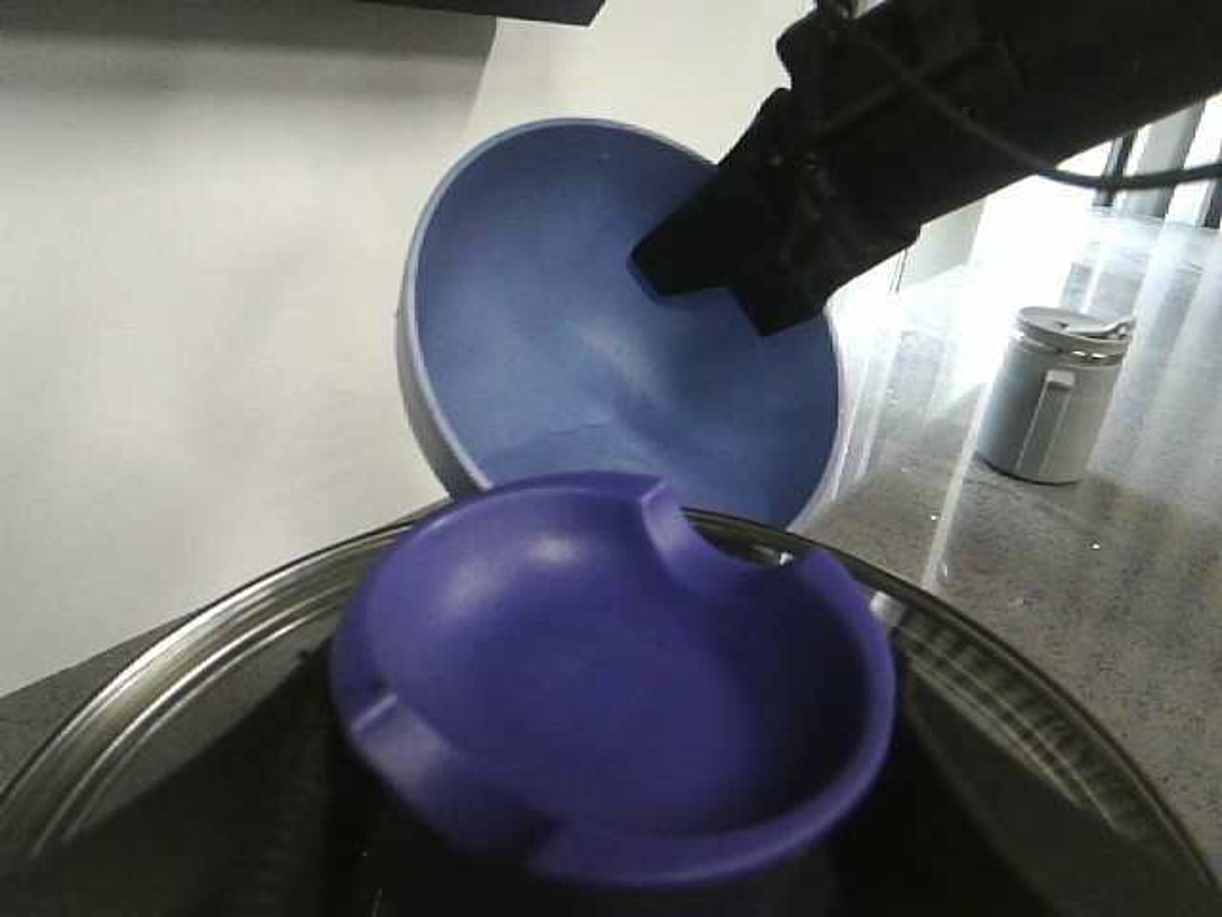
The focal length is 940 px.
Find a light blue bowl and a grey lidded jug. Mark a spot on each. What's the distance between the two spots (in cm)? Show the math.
Light blue bowl: pixel (575, 327), depth ~ 34.0 cm
Grey lidded jug: pixel (1039, 392), depth ~ 72.4 cm
Offset across the image ~ 34.0 cm
Depth offset = 72.4 - 34.0 = 38.4 cm
Total distance = sqrt(offset across the image**2 + depth offset**2) = sqrt(34.0**2 + 38.4**2) = 51.3 cm
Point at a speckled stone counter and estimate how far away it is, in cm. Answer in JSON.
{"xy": [1068, 572], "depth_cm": 63.6}
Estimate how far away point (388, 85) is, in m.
0.477
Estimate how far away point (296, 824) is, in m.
0.091
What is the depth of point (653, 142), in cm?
32.0
